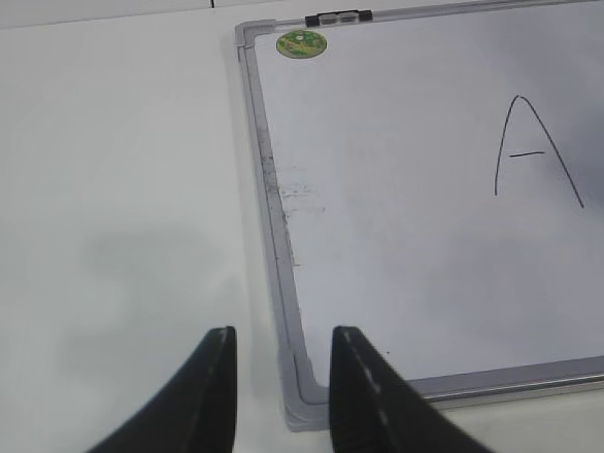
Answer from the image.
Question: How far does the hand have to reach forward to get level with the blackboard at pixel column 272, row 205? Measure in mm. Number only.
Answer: 288

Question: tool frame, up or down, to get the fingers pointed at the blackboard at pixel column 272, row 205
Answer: down

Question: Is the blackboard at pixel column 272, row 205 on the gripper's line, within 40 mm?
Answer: no

